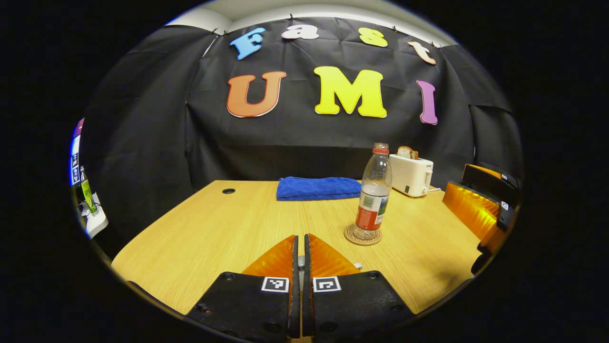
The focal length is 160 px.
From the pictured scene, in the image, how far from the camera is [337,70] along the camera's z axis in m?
0.55

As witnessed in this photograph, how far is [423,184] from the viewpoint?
1.413 feet

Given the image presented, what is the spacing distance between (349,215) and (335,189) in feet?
0.46

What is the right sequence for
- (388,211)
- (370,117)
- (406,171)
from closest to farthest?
(388,211) < (406,171) < (370,117)

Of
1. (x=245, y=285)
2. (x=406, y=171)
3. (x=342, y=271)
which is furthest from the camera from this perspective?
(x=406, y=171)

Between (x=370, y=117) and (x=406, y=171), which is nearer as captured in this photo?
(x=406, y=171)

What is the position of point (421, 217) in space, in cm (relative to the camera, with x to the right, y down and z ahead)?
(34.1, 14.1, 32.1)

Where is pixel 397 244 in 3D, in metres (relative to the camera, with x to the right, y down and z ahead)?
(0.196, 0.165, 0.240)

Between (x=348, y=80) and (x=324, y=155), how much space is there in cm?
42.3

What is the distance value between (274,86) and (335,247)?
741 mm

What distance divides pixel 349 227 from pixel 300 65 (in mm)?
792

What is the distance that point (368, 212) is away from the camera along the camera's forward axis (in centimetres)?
25.1

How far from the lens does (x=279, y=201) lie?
0.48m

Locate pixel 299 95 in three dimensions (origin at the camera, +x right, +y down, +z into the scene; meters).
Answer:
(-0.013, -0.398, 0.597)

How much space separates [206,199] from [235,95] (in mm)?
567

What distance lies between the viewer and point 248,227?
0.32 meters

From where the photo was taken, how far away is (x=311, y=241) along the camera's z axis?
0.13 metres

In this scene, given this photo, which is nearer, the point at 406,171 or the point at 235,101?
the point at 406,171

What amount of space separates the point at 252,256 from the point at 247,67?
2.992 feet

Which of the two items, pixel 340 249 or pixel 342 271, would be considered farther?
pixel 340 249

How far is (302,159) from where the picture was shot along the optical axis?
2.130 feet

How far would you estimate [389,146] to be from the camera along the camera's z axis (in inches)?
24.10

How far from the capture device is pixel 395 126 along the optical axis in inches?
22.83
